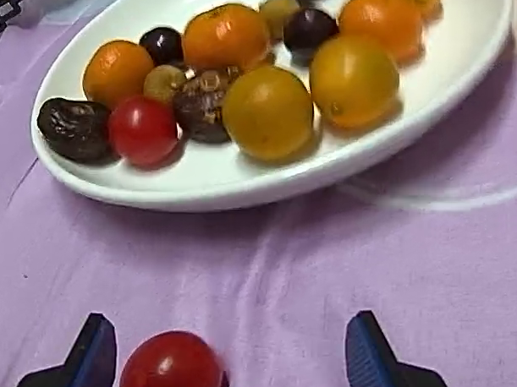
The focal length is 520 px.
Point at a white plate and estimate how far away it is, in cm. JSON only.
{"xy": [215, 165], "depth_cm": 22.6}
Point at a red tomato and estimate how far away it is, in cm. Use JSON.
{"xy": [173, 374], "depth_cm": 14.5}
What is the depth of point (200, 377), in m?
0.147
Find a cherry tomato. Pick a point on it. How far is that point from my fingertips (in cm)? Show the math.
Where the fingertips would meet: at (239, 336), depth ~ 12.9 cm
Cherry tomato: at (145, 134), depth ~ 22.6 cm
Forward = object depth - fingertip depth = 22.6 - 12.9 = 9.7 cm
Right of the fingertips ~ -4.0 cm
Down from the fingertips ~ -6.2 cm
Distance = sqrt(forward**2 + right**2 + down**2) = sqrt(9.7**2 + (-4.0)**2 + (-6.2)**2) = 12.2 cm
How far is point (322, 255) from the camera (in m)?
0.182
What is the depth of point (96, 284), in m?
0.213
